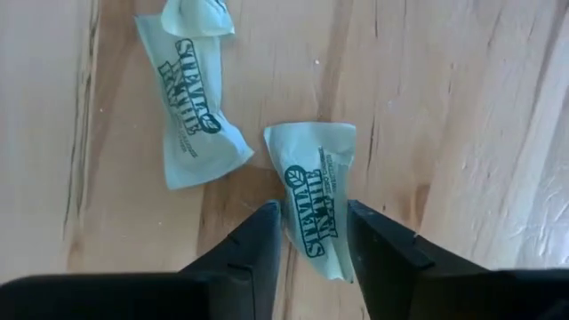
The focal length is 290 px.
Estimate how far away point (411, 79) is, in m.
0.106
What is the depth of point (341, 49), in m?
0.104
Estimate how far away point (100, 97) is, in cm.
10.3
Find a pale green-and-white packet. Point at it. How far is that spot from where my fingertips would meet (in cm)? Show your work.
Where the fingertips would meet: at (316, 210), depth ≈ 10.9 cm
Pale green-and-white packet: at (311, 146), depth ≈ 10.4 cm
Ahead = object depth − fingertip depth = 10.4 − 10.9 = -0.5 cm
Right of the fingertips ≈ -0.2 cm
Down from the fingertips ≈ -2.4 cm
Total distance = √(ahead² + right² + down²) = √((-0.5)² + (-0.2)² + (-2.4)²) = 2.5 cm
